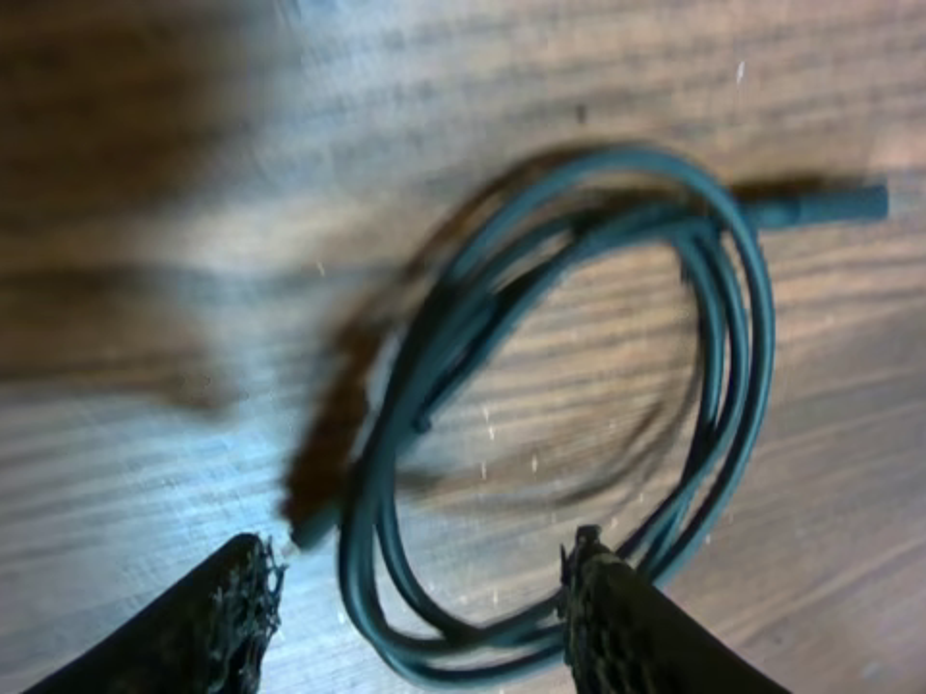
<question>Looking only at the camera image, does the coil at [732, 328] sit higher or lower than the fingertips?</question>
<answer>higher</answer>
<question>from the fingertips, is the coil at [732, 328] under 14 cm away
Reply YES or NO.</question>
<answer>YES</answer>
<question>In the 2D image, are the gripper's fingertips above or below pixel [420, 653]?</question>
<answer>above</answer>
